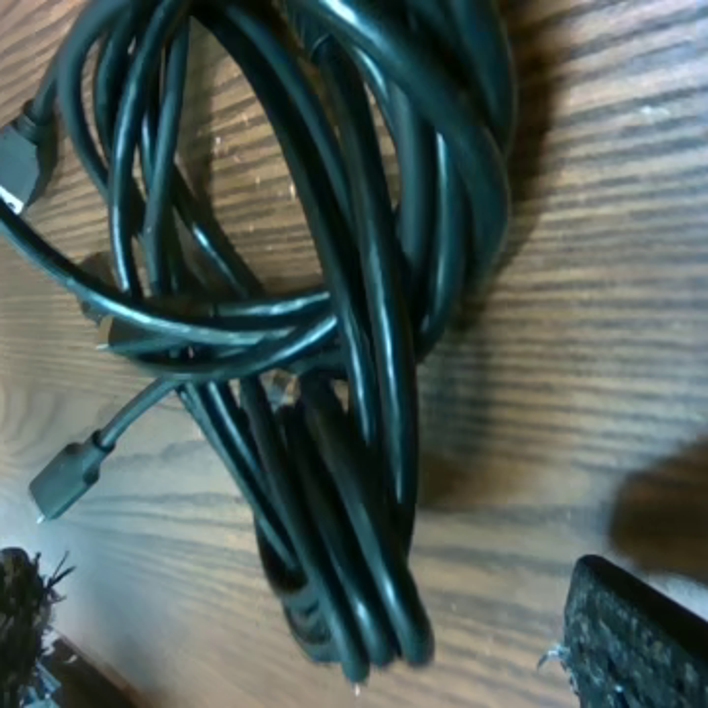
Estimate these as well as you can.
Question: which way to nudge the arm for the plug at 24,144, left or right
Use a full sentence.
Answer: Relative to the gripper, the plug at 24,144 is on the left.

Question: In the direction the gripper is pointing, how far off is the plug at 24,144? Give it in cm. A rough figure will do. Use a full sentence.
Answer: The forward offset of the plug at 24,144 from the gripper's fingertips along the tool axis is 11 centimeters.

